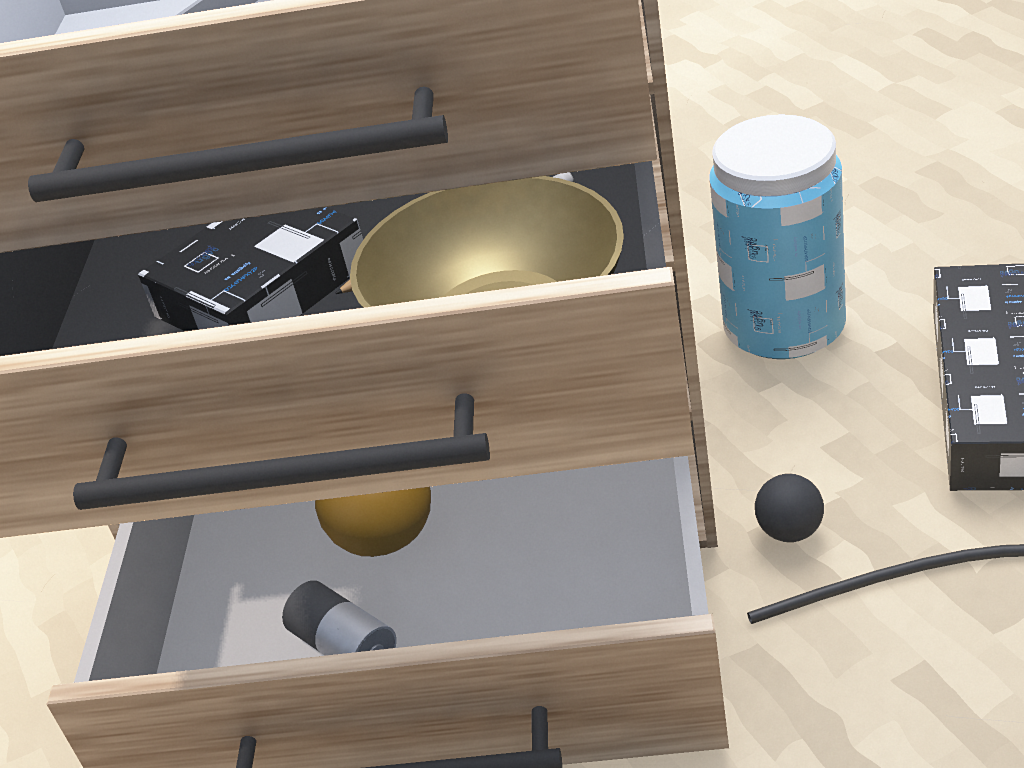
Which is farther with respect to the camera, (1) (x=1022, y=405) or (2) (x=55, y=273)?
(1) (x=1022, y=405)

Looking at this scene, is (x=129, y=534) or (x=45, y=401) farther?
(x=129, y=534)

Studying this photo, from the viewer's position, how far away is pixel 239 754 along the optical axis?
2.422 feet

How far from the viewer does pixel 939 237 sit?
3.492ft

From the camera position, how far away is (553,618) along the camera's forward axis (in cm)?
83.6

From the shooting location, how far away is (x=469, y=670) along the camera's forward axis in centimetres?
71.3

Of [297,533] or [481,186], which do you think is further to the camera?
[297,533]

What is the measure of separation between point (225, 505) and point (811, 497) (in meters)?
0.355

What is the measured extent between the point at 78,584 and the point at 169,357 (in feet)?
1.290

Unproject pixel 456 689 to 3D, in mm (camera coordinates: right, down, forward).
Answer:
(-27, 150, 722)

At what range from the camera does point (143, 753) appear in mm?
755

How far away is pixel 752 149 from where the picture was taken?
92.4 cm

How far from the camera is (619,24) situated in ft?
1.909

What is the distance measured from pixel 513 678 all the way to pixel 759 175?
0.360 meters

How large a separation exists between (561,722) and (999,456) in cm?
30.7

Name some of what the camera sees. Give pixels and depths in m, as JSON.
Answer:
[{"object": "battery", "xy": [333, 622], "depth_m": 0.818}, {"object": "ball", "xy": [789, 508], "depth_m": 0.837}]

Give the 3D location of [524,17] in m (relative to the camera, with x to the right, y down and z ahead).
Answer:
(0.005, -0.144, 0.580)

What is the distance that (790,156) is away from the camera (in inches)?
35.85
